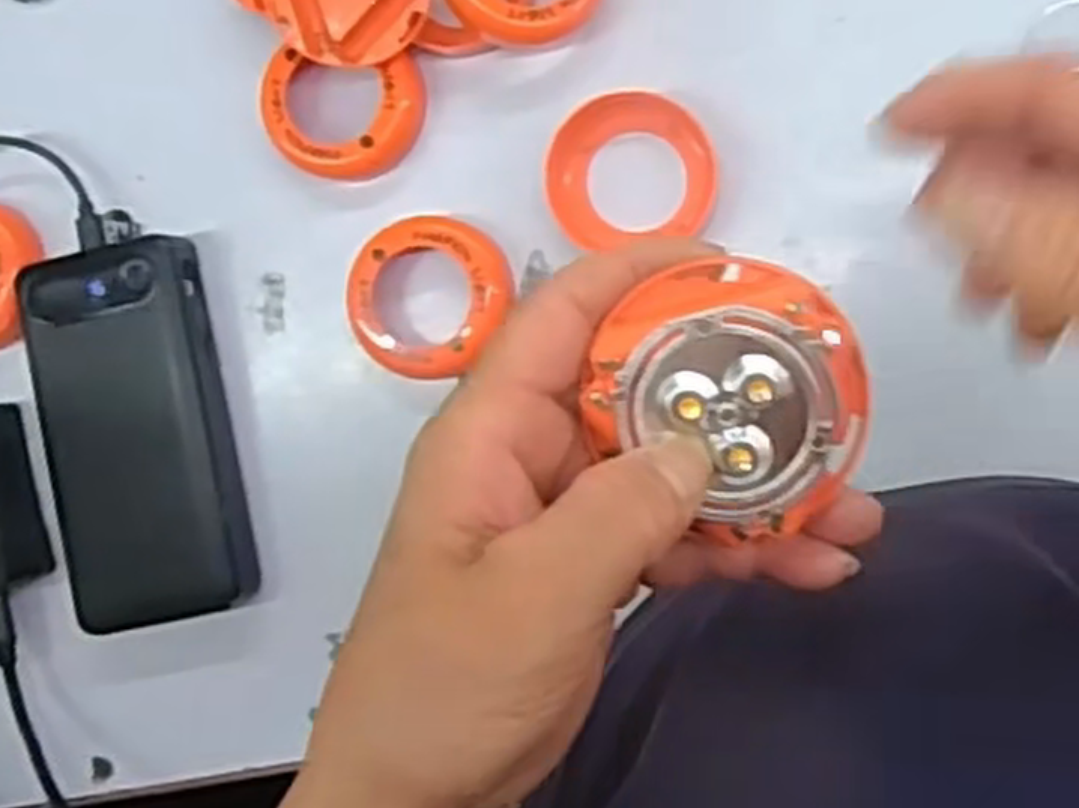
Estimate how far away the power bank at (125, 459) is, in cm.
50.2
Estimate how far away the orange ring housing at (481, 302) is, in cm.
49.1
